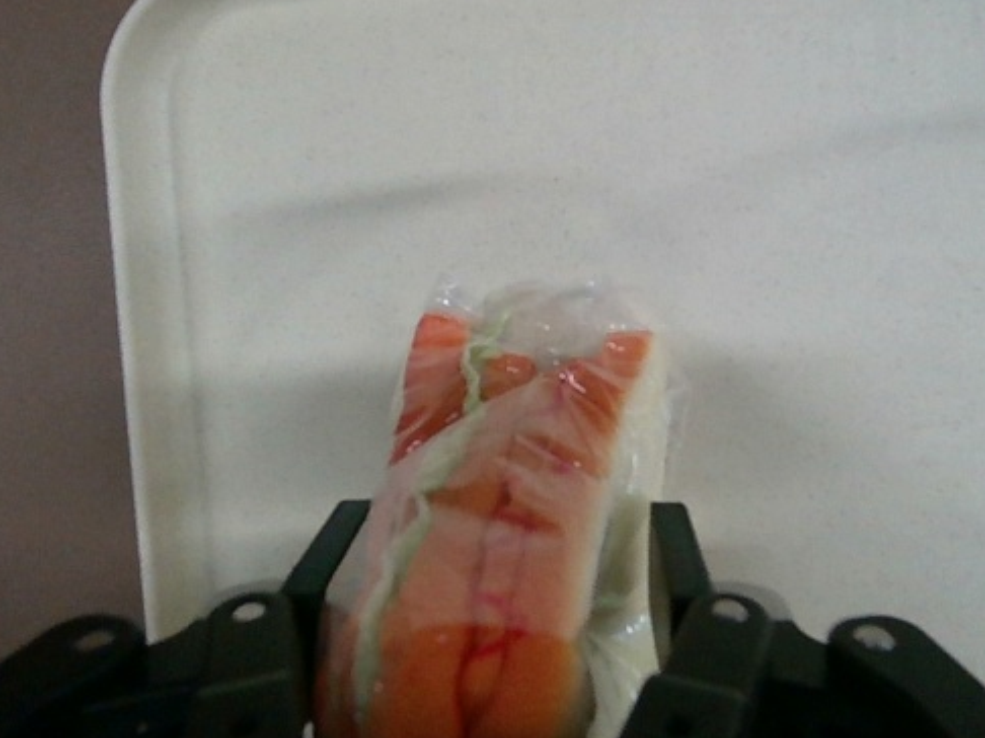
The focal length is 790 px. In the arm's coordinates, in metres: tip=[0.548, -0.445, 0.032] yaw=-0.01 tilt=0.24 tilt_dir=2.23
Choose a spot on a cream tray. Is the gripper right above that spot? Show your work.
Cream tray: pixel (935, 90)
Where the gripper would land: (516, 536)
Offset right in the picture ≈ 0.091 m
Offset up in the picture ≈ 0.095 m
Picture right, in the arm's axes = (cos(yaw), sin(yaw)) = (cos(-0.01), sin(-0.01)) = (1.000, -0.010)
Picture up, in the arm's axes = (-sin(yaw), cos(yaw)) = (0.010, 1.000)
Move = offset right * picture right + offset up * picture up = 0.091 * (1.000, -0.010) + 0.095 * (0.010, 1.000) = (0.092, 0.094) m
Goal = tip + move = (0.548, -0.445) + (0.092, 0.094) = (0.640, -0.351) m
Distance to move = sqrt(0.092^2 + 0.094^2) = 0.132 m
Lined up (within 0.02 m)? 0.132 >= 0.02, so no
